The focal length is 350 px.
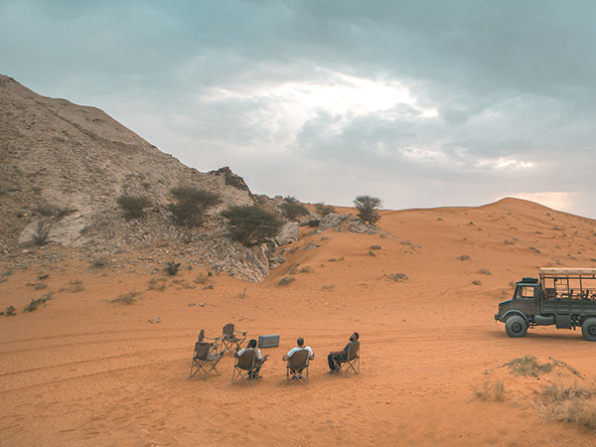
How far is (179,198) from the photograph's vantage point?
30945 millimetres

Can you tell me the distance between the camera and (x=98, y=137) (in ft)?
151

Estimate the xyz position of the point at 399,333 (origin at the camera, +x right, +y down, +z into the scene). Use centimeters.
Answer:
(416, 446, 1396)

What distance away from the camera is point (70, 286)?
21.5 metres

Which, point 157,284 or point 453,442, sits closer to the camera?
point 453,442

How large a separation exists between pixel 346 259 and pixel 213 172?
87.5ft

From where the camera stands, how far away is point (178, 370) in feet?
33.0

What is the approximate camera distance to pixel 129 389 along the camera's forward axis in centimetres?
857

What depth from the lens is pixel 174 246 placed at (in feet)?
91.6

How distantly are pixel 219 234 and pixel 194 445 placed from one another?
24.4 meters

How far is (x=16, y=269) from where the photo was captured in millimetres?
23568

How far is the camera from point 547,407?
17.6ft

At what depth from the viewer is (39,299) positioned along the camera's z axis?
58.9ft

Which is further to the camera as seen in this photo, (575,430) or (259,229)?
(259,229)

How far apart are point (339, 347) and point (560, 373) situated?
6.75 m

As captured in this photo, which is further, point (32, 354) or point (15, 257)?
point (15, 257)

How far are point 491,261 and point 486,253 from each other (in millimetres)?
3637

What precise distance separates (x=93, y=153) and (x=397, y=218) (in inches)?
1596

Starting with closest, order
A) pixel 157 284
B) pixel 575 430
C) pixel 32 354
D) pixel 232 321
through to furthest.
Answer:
pixel 575 430 → pixel 32 354 → pixel 232 321 → pixel 157 284

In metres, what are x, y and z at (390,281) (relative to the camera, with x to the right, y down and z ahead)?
(6.76, 4.21, 24.87)

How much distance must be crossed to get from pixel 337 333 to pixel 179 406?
7726 mm

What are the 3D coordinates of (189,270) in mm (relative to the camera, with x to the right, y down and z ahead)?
(-7418, 3270, 24983)

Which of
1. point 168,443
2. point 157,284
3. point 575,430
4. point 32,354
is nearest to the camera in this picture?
point 575,430
